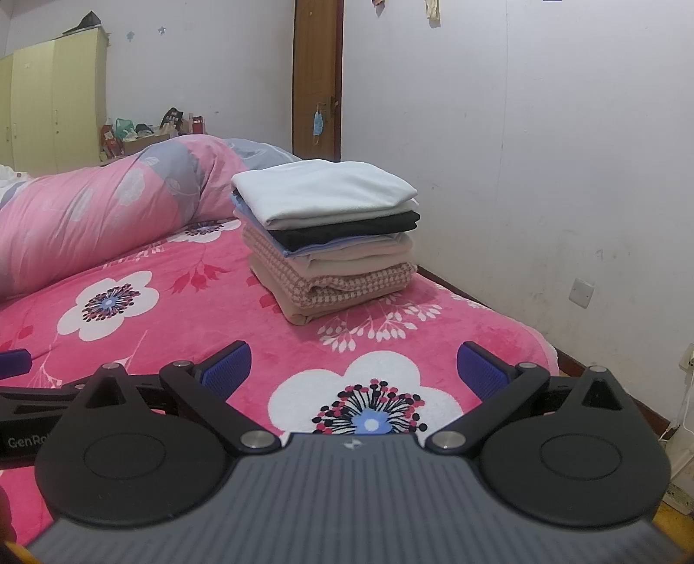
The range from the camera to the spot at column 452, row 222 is 1.43 meters.
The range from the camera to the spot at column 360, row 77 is 1.70 meters.
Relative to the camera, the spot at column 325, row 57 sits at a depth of 1.90 meters.
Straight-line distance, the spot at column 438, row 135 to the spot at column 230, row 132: 1.91 meters.
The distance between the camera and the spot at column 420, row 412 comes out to 0.33 meters.
